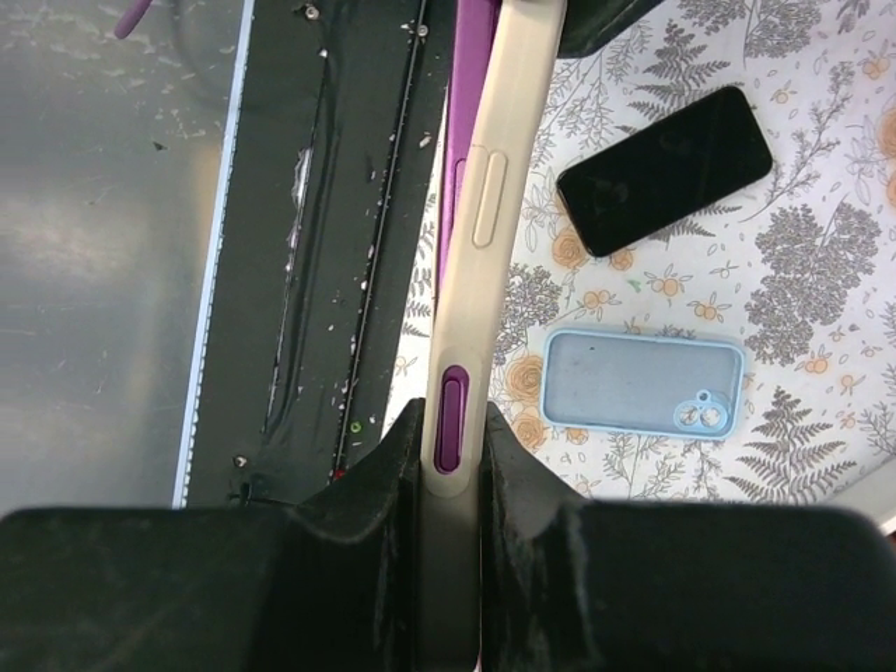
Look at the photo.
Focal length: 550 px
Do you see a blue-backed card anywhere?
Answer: nope
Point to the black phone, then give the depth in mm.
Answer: (665, 168), 400 mm
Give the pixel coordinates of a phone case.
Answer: (483, 210)
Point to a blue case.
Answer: (641, 378)
